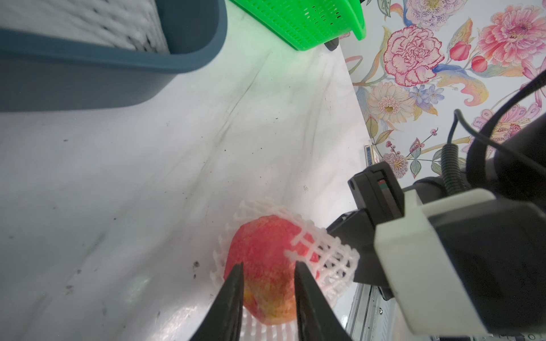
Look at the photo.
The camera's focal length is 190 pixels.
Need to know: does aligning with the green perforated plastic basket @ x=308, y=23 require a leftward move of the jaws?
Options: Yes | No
No
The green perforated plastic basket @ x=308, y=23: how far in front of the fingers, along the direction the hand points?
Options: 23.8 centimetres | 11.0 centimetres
23.8 centimetres
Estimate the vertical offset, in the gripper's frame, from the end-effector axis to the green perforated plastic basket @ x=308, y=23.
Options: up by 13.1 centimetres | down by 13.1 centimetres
up by 13.1 centimetres
